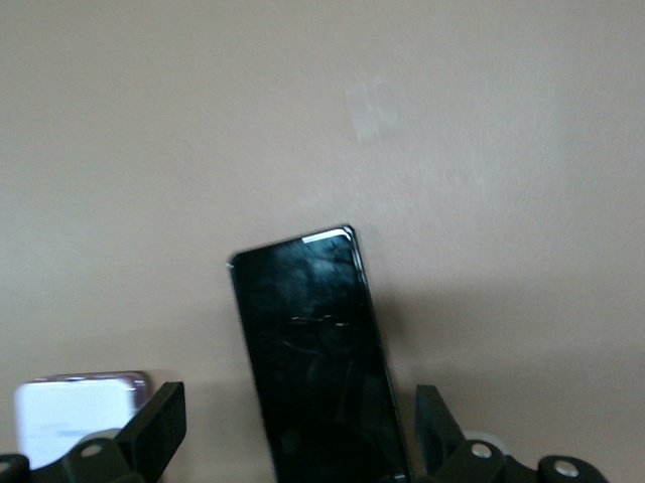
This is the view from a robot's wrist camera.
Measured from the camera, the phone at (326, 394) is 20 cm away.
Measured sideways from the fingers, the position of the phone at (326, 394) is 1 cm to the right.
